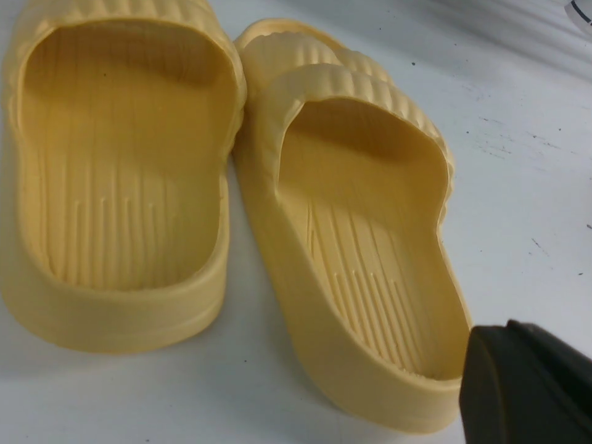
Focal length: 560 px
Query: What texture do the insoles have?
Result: They have raised lengthwise ridges.
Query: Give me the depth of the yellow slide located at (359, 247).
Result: 10.2 inches.
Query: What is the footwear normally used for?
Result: It is worn on the feet as casual, slip-on footwear.
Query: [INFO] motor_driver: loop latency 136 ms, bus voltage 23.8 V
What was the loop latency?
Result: 136 ms
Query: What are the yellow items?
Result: A pair of slide sandals.
